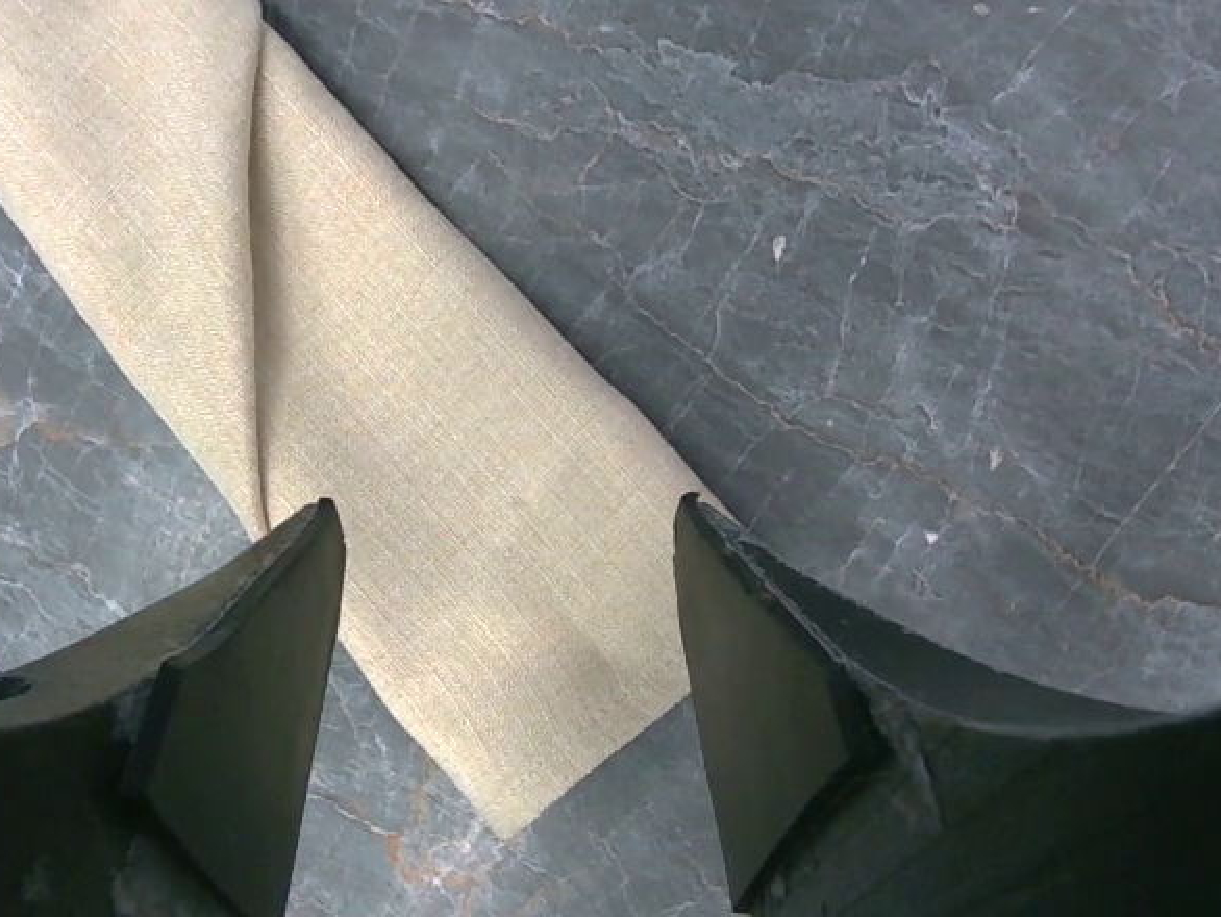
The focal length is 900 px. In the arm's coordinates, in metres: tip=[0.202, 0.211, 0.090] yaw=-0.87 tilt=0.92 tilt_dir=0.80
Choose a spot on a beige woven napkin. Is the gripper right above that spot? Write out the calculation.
Beige woven napkin: pixel (357, 376)
Where the gripper would land: (545, 497)
Gap right in the picture ≈ -0.047 m
Gap up in the picture ≈ 0.029 m
Picture right, in the arm's axes = (cos(yaw), sin(yaw)) = (cos(-0.87), sin(-0.87)) = (0.645, -0.764)
Picture up, in the arm's axes = (-sin(yaw), cos(yaw)) = (0.764, 0.645)
Move = gap right × picture right + gap up × picture up = -0.047 × (0.645, -0.764) + 0.029 × (0.764, 0.645) = (-0.008, 0.055) m
Goal = tip + move = (0.202, 0.211) + (-0.008, 0.055) = (0.194, 0.266) m
Distance to move = √((-0.008)² + 0.055²) = 0.056 m
Lined up (within 0.02 m)? 0.056 ≥ 0.02, so no
